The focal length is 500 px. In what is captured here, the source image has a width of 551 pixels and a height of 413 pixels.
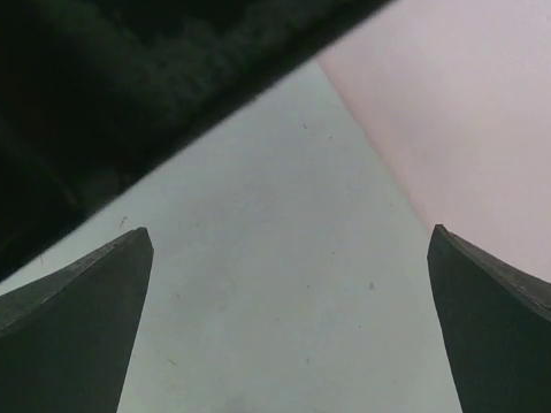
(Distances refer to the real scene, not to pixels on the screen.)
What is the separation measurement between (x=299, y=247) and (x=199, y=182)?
0.07 metres

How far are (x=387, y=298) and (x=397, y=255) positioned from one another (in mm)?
36

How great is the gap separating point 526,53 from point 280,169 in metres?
0.17

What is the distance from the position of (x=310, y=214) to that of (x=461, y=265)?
20.2cm

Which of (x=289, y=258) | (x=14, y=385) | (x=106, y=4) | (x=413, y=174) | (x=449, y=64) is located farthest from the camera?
(x=413, y=174)

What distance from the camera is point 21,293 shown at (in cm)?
9.7

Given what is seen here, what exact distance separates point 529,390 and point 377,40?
0.995 feet

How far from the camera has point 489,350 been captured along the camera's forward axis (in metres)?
0.10

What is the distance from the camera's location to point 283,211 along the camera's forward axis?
30.8 cm

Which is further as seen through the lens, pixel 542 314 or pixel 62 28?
pixel 542 314

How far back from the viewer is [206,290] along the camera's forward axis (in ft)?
0.85

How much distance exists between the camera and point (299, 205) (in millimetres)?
318

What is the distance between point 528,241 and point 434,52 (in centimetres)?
14.8

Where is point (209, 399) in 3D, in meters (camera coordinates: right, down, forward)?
(-0.031, 0.091, 0.240)

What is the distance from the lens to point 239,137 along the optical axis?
12.14 inches

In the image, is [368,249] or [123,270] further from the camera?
[368,249]

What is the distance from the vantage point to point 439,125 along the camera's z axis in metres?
0.35

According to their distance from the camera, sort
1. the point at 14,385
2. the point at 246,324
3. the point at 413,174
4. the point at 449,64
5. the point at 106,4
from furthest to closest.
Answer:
the point at 413,174, the point at 449,64, the point at 246,324, the point at 14,385, the point at 106,4

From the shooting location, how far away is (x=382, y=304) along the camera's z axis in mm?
331

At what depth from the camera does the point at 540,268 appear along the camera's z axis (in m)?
0.35

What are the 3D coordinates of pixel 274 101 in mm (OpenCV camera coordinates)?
(0, -72, 338)

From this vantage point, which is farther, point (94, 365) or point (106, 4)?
point (94, 365)

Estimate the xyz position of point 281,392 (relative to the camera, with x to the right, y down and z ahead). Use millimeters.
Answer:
(3, 97, 264)
